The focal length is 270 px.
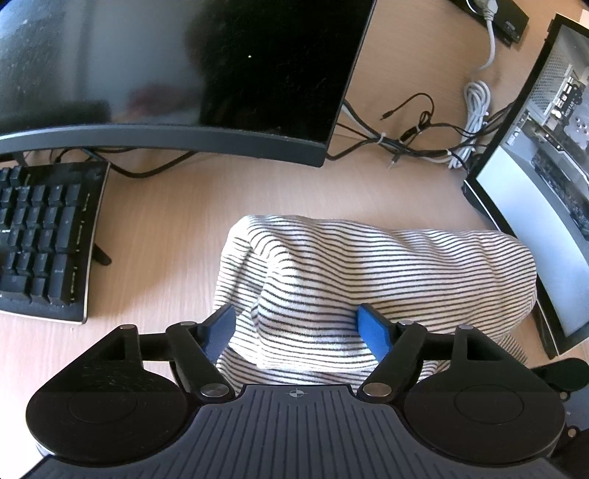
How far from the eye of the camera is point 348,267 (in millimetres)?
147

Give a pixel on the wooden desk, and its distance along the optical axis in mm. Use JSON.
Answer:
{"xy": [166, 228], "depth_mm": 230}

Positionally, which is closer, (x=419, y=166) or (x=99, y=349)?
(x=99, y=349)

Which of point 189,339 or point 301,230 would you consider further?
point 301,230

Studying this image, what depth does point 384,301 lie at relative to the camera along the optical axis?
14.5 cm

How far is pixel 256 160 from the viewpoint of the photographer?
32.6 cm

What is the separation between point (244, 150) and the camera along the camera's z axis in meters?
0.17

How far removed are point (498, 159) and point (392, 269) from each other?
15.62 inches

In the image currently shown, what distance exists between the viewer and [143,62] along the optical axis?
124mm

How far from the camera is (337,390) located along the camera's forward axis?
0.06 meters

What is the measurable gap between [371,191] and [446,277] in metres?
0.21

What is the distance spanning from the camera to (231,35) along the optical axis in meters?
0.12

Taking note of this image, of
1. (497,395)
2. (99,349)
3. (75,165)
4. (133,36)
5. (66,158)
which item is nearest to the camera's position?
(497,395)

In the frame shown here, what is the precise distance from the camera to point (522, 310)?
170mm

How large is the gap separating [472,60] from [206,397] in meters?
0.54

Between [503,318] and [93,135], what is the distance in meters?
0.33

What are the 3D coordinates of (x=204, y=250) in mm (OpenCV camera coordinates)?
(-78, 7, 227)

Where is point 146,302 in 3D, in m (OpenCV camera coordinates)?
(-0.112, 0.045, 0.181)
